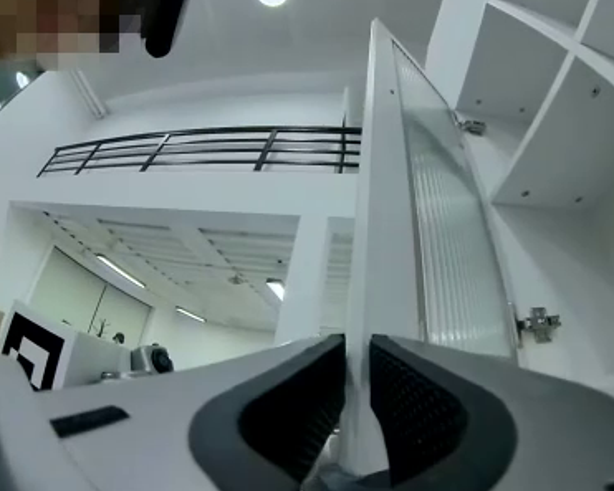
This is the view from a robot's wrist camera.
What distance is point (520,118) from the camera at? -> 0.45 meters.
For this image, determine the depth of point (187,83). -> 3.94 meters.
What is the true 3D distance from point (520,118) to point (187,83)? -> 5.15 meters.
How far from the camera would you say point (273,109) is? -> 3.59 meters.
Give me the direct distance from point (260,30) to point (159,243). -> 3.58 meters.
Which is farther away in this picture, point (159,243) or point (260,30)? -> Point (159,243).
